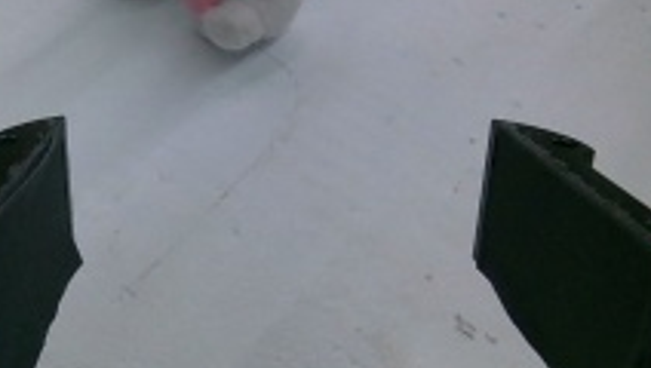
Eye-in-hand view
50 centimetres — is pixel (237,354) closer than that to the camera?
Answer:
Yes
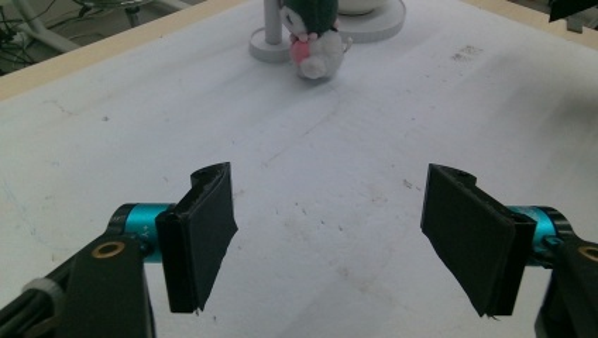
60 centimetres — is pixel (69,71) closer than that to the camera?
Answer:
Yes
